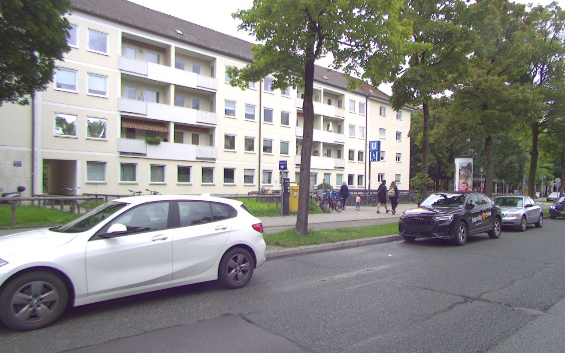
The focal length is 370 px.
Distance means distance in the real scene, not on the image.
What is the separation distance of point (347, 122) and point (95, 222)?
4150 centimetres

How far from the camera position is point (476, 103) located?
19861 millimetres

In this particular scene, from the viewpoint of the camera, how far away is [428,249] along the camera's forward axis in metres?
9.51

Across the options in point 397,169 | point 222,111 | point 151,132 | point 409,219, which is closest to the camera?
point 409,219

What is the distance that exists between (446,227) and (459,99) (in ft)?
34.8

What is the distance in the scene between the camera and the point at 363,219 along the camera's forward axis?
632 inches

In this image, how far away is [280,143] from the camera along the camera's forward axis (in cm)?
3730

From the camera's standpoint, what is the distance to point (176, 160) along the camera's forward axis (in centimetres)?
3001

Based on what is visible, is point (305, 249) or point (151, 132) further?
point (151, 132)

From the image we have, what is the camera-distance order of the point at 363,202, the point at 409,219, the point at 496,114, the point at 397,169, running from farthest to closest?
the point at 397,169 > the point at 363,202 > the point at 496,114 > the point at 409,219

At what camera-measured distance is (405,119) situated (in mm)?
52978

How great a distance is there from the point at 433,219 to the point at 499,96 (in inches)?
572

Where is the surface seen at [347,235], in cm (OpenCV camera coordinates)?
(195, 171, 1095)

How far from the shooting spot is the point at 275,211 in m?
16.8

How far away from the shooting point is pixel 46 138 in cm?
2415

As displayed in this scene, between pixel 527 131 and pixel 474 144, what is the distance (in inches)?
1186

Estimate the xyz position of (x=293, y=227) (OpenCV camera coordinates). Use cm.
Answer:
(33, 144, 1092)

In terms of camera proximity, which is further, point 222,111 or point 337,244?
point 222,111

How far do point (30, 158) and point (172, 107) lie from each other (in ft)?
33.8

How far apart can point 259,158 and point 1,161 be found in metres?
19.6

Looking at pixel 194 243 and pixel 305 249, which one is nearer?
pixel 194 243

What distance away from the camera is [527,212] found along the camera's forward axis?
14622 millimetres

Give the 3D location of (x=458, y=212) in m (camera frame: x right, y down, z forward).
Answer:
(4.98, 0.99, 10.30)
